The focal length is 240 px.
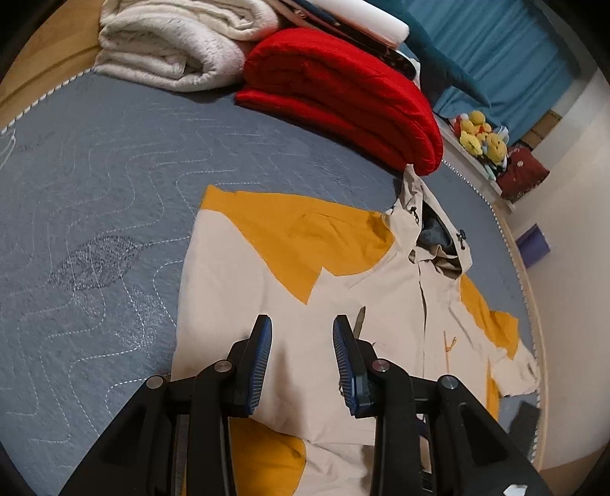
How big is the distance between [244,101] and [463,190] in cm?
103.9

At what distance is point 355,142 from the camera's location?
0.556 meters

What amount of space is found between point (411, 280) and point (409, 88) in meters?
0.459

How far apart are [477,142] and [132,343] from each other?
144.4 centimetres

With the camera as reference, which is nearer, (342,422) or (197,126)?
(342,422)

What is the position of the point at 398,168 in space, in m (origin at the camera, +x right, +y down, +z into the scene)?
(0.266, -0.253, 0.583)

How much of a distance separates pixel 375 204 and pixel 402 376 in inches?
17.90

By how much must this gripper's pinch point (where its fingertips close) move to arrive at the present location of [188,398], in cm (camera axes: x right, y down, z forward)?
(-3.9, 1.4, -6.7)

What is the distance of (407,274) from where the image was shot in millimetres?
361

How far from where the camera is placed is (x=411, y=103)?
405mm

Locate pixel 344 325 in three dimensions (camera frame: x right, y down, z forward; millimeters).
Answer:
(20, 32, 109)

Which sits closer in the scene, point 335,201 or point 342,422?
point 342,422

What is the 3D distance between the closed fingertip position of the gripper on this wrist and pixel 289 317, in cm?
11.0

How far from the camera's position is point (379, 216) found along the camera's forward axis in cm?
39.8

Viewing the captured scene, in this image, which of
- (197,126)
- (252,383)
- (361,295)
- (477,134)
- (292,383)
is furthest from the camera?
(477,134)

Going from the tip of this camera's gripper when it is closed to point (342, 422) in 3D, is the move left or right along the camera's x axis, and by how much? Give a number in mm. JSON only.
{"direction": "right", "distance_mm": 42}

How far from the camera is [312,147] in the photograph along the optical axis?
497mm

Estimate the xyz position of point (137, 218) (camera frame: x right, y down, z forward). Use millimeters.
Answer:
(-213, -53, 245)

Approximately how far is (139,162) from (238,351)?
359 mm

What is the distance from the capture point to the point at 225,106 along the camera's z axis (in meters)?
0.453

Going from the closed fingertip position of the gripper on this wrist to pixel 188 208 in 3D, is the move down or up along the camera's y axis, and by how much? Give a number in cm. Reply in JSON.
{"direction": "up", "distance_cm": 10.3}

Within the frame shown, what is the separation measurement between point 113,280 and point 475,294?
27.48 inches

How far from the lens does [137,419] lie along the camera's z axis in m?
0.049

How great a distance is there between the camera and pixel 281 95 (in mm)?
459

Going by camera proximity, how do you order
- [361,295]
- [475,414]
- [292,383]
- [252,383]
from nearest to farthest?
[475,414]
[252,383]
[292,383]
[361,295]

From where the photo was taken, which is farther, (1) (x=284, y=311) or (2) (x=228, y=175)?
(2) (x=228, y=175)

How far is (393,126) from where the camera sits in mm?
469
